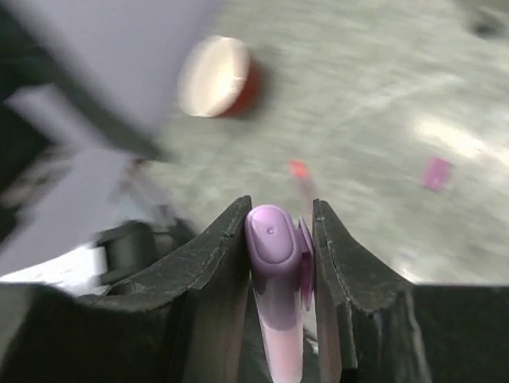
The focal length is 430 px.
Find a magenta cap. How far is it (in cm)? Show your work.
Pixel: (435, 172)
Endpoints: (430, 189), (444, 159)
Apparent size = sqrt((444 - 430)**2 + (189 - 159)**2) = 33 px
True size ~ 3.2 cm
Depth = focal length * true size / apparent size = 430 * 3.2 / 33 = 41.7 cm
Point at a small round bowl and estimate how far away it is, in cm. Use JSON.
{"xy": [217, 75], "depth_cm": 63.7}
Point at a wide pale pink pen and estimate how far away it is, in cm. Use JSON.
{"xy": [285, 333], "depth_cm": 14.3}
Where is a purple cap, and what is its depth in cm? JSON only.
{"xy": [274, 236], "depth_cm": 11.9}
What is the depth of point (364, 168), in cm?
47.9
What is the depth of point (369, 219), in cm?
46.0
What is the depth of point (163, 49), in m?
0.742
